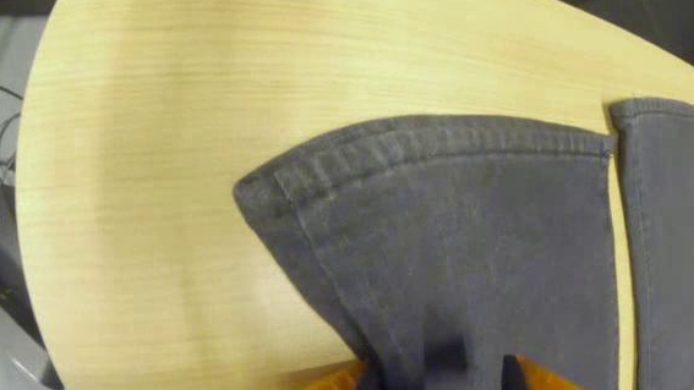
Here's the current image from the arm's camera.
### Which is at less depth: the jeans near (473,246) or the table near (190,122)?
The table

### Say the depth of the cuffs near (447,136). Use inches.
7.1 in

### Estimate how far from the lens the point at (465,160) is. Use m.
0.184 m

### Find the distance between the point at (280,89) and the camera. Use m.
0.164 m

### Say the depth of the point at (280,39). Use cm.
16.5 cm

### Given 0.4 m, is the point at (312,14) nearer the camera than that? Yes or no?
Yes

